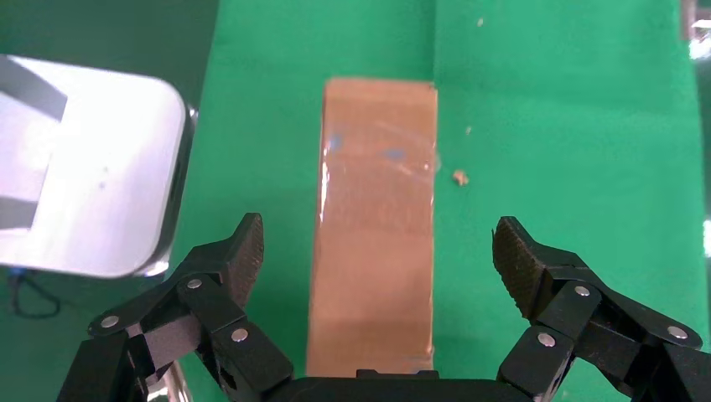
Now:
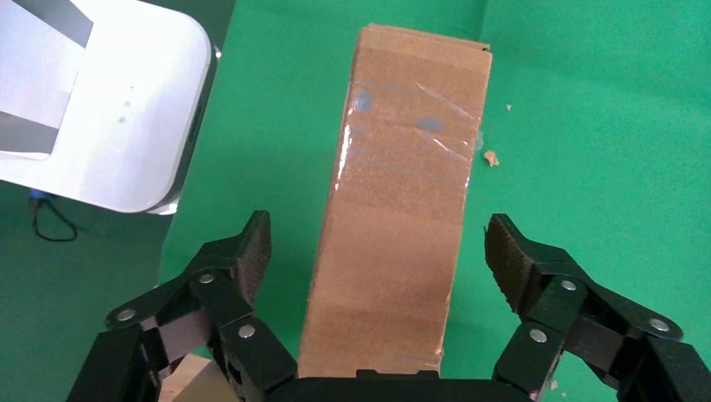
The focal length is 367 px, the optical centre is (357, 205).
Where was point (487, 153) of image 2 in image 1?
[456, 172]
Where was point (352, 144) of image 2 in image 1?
[330, 178]
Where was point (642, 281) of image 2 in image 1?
[615, 274]
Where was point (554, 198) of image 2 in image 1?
[522, 207]
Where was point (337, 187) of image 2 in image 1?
[322, 216]
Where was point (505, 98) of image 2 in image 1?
[463, 123]
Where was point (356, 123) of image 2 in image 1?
[332, 160]
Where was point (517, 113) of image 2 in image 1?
[476, 135]
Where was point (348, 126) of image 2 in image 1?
[325, 164]
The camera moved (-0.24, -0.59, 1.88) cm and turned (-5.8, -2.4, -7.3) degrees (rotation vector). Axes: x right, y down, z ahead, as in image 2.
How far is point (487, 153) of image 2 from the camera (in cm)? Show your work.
In image 1: (456, 172)
Lens distortion: small
Without the rotation = (456, 172) rotated by (5.8, 2.4, 7.3) degrees = (480, 148)
Disparity in x = 480 - 487 = -7 px, too small to triangulate
Estimated depth: about 34.5 cm
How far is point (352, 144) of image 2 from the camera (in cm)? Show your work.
In image 1: (330, 178)
Lens distortion: small
Without the rotation = (330, 178) rotated by (5.8, 2.4, 7.3) degrees = (351, 138)
Disparity in y = 138 - 144 = -6 px, too small to triangulate
Estimated depth: about 13.7 cm
